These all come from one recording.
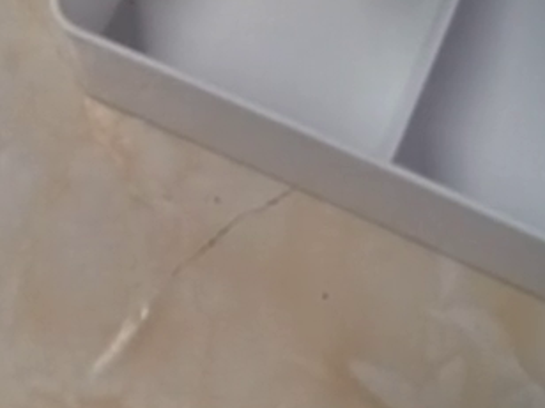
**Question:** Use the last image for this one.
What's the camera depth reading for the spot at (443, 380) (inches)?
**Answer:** 8.2 in

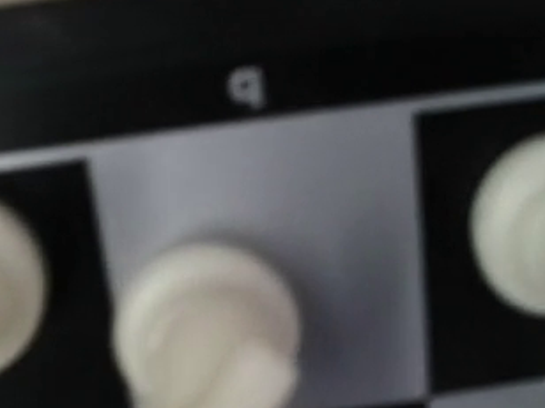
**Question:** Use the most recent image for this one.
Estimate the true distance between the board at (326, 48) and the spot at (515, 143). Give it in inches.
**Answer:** 0.8 in

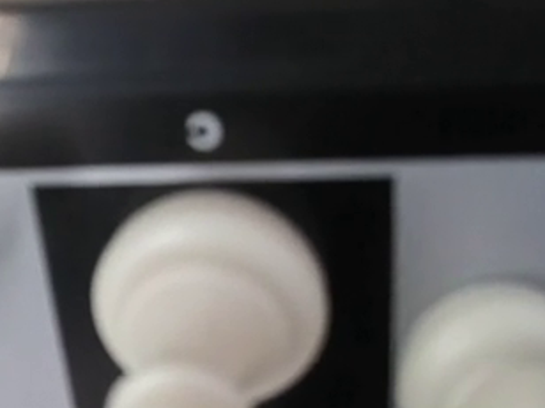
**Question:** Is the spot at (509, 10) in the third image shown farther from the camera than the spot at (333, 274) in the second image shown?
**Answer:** nope

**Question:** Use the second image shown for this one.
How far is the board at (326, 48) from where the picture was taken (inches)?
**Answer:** 3.3 in

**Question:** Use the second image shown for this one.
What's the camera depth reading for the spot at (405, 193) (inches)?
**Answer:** 3.5 in

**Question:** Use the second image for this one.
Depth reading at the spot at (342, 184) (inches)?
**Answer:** 3.5 in

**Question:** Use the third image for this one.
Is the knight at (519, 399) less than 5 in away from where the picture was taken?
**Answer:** yep

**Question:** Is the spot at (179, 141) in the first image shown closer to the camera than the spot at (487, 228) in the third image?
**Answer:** nope

